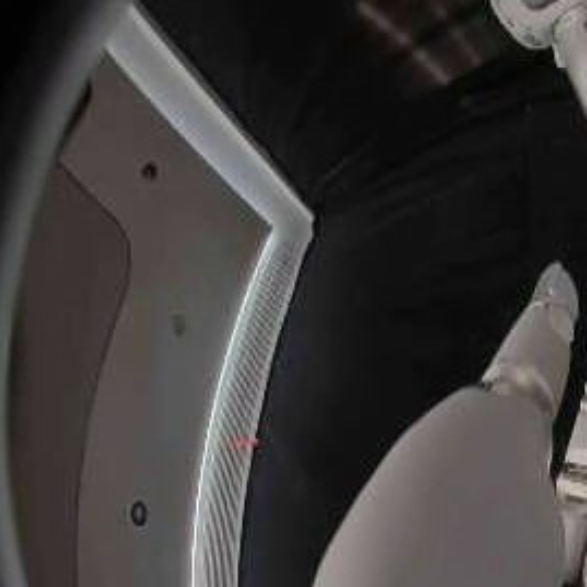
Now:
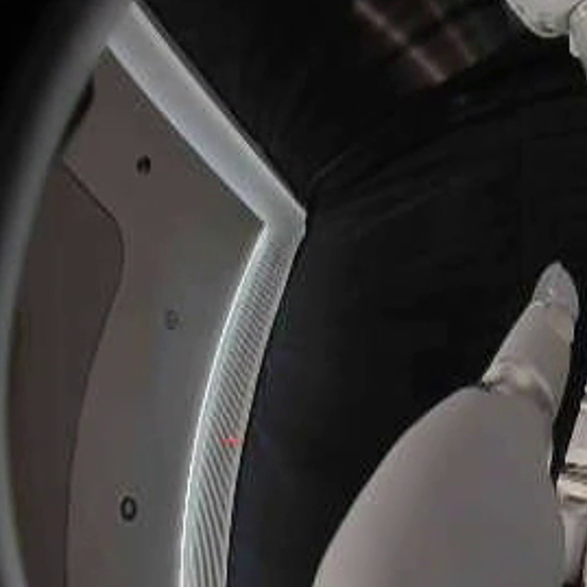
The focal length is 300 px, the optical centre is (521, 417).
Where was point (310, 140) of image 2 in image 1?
[317, 144]
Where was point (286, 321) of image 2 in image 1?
[295, 325]
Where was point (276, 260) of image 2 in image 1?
[284, 264]
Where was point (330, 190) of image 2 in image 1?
[337, 194]
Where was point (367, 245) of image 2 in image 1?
[375, 248]
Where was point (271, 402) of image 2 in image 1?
[280, 406]
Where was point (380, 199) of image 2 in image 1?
[388, 202]
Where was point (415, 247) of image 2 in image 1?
[424, 250]
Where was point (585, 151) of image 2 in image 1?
out of view
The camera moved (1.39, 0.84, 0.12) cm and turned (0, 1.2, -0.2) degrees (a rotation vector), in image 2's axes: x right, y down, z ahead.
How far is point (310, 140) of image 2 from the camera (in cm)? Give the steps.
Match in image 1: (317, 144)
Lens distortion: too large to triangulate
Depth by eye ≈ 100.4 cm
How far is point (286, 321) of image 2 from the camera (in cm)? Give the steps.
Match in image 1: (295, 325)
Lens distortion: too large to triangulate
Depth by eye ≈ 108.8 cm
